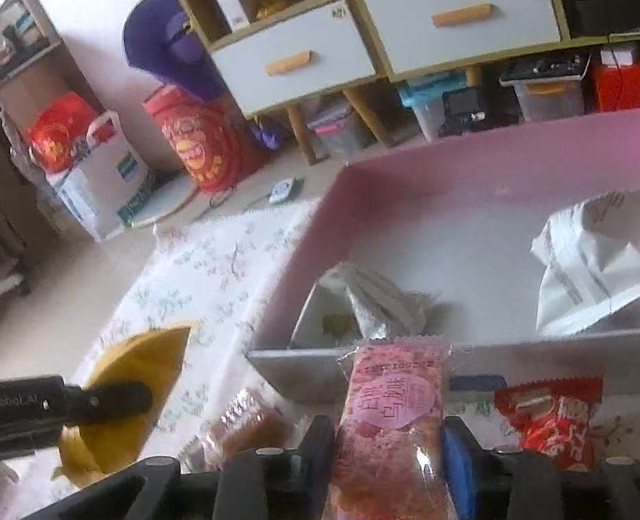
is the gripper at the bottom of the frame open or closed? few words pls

Closed on a packet

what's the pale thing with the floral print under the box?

It looks like a cloth with a floral pattern, covering the surface the box sits on.

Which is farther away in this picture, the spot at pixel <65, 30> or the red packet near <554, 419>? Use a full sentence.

Of the spot at pixel <65, 30> and the red packet near <554, 419>, the more distant from the viewpoint is the spot at pixel <65, 30>.

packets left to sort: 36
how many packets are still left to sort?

There are 36 packets left to sort.

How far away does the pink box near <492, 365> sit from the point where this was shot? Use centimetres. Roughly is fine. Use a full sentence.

Seen from the camera, the pink box near <492, 365> lies at a depth of 21 centimeters.

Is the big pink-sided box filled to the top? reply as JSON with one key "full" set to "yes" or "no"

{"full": "no"}

